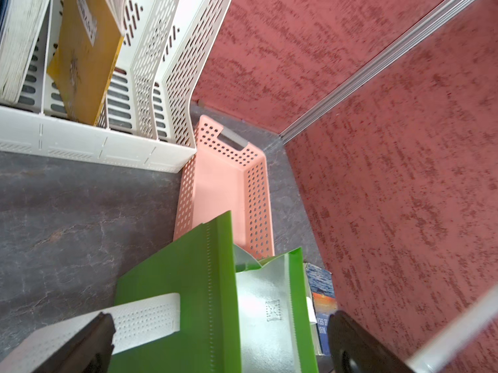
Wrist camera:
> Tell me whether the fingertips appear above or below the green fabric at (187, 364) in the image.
above
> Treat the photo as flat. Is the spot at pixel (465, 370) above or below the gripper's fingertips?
below
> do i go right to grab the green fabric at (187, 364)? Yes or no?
no
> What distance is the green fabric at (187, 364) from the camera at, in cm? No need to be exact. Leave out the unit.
15
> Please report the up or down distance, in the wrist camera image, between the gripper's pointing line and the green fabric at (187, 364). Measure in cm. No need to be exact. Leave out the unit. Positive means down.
8
